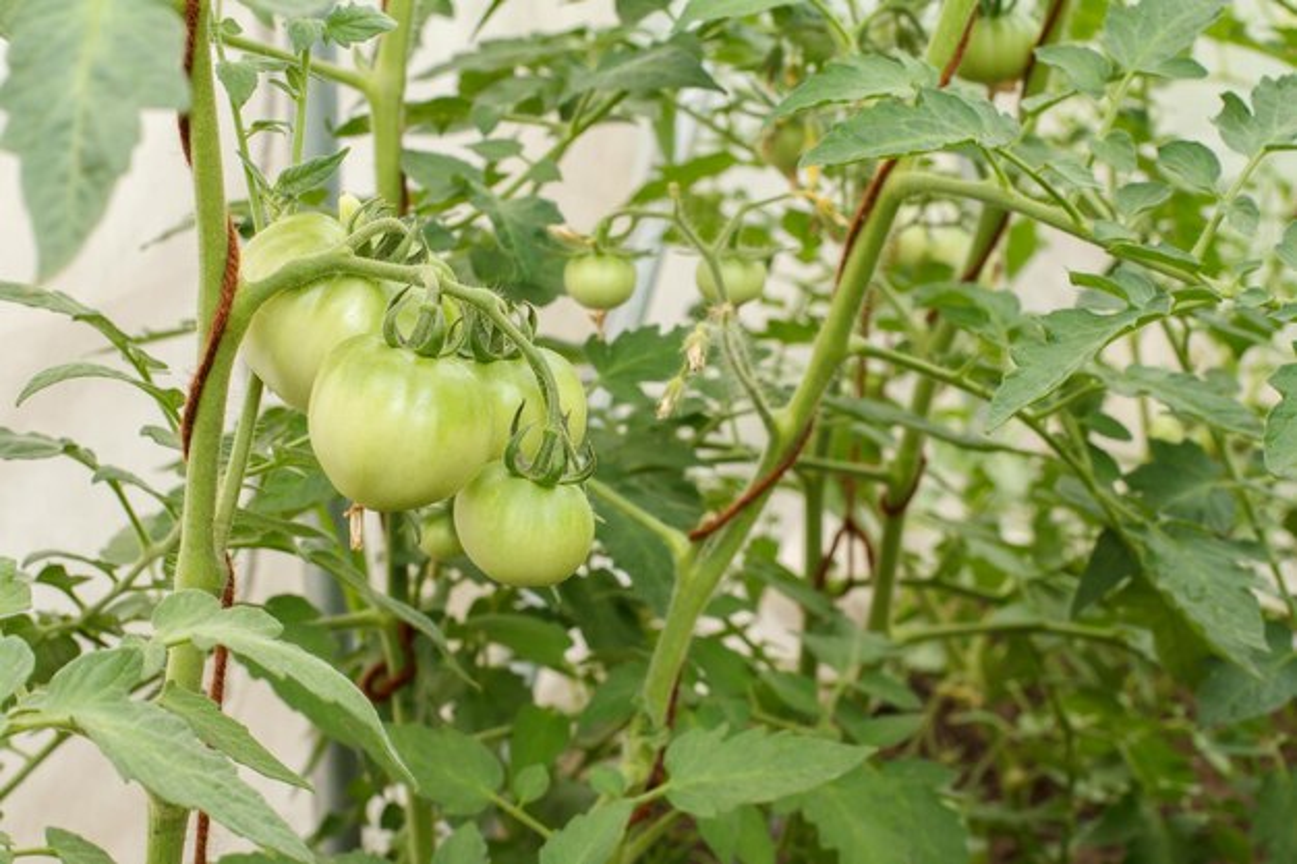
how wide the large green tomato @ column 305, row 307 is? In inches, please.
2.7in

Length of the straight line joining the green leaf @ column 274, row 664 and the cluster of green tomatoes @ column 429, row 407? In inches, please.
4.2in

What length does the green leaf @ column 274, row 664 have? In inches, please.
3.9in

